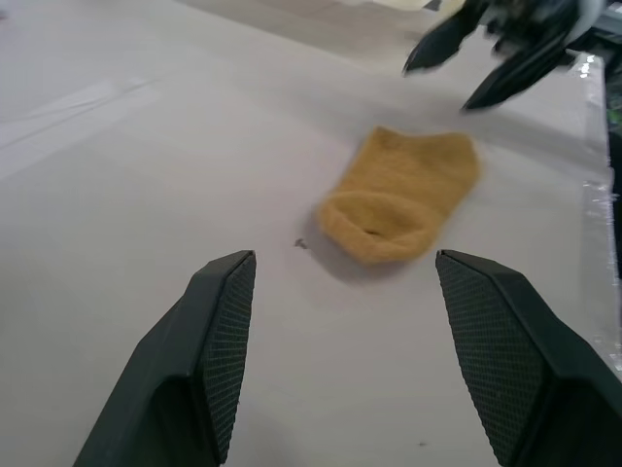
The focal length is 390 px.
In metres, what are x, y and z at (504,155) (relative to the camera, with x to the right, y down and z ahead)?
(0.155, -0.062, 0.304)

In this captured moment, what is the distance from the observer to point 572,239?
243 mm

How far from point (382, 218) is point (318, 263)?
5.0cm

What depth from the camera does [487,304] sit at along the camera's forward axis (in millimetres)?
77

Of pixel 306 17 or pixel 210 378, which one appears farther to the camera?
pixel 306 17

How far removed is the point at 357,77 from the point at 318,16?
0.19 metres

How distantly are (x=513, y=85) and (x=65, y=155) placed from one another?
0.923 feet

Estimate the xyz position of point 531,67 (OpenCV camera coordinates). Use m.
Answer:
(0.136, -0.102, 0.234)

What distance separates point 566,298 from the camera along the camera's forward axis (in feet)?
0.67

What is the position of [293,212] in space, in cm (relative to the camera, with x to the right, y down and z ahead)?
(-0.9, -1.2, 22.1)

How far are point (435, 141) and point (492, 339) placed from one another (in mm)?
244

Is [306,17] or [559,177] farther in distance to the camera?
[306,17]

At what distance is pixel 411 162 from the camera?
0.27 metres

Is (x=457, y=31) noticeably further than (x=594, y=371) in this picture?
Yes

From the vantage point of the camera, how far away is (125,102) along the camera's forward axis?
287mm

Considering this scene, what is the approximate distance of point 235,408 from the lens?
0.252 feet

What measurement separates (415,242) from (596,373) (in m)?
0.15

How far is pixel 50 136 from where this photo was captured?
247 mm

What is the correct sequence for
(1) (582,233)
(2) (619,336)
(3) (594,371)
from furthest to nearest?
1. (1) (582,233)
2. (2) (619,336)
3. (3) (594,371)

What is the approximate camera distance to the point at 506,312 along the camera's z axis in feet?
0.23

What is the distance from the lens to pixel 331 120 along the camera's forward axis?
0.30m

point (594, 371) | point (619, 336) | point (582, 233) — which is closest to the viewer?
point (594, 371)
